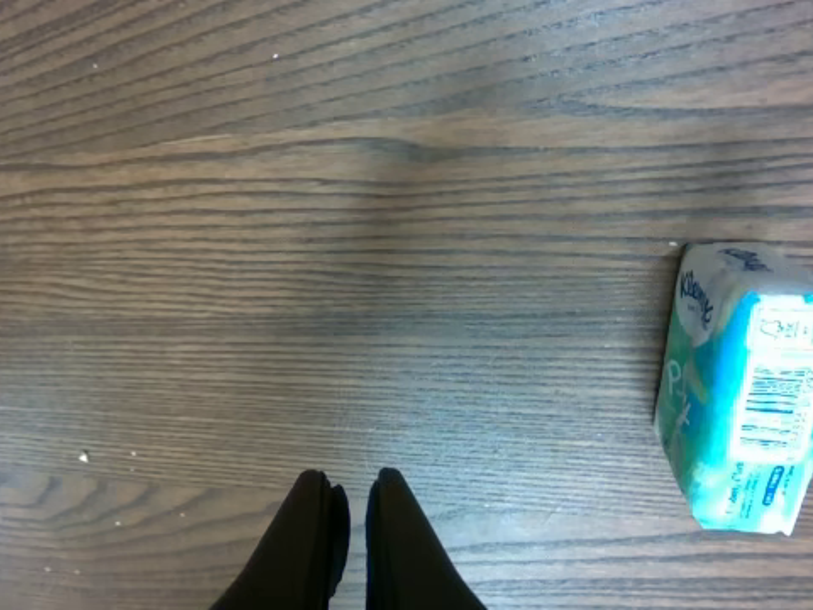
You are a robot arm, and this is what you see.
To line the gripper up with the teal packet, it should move 4.3 inches right and 0.3 inches up.
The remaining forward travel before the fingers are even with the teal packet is 2.0 inches.
